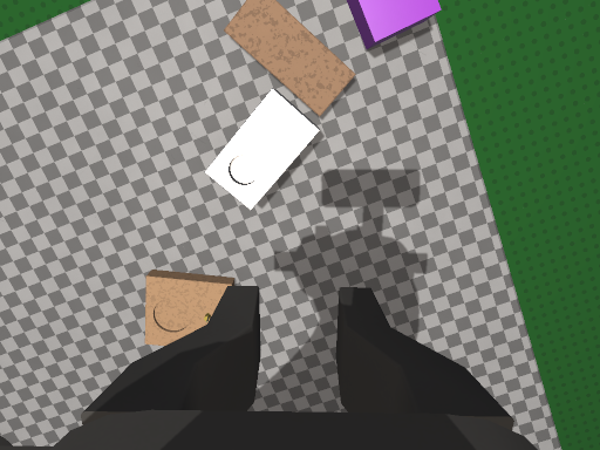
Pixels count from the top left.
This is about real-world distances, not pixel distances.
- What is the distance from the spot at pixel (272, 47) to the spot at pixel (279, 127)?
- 6.2 cm
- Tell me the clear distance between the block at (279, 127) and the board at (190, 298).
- 7.6 cm
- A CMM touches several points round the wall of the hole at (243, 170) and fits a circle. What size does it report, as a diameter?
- 2.3 cm
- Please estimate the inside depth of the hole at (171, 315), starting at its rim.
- 0.3 cm
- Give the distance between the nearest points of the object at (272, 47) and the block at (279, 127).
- 0.7 cm
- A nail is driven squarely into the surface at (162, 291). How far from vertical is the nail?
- 0°
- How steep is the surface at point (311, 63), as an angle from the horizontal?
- 0°
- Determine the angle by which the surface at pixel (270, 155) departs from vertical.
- 90°
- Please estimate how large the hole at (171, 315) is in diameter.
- 3.3 cm
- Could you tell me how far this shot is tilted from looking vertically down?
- 15°
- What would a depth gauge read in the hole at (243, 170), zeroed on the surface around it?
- 0.8 cm
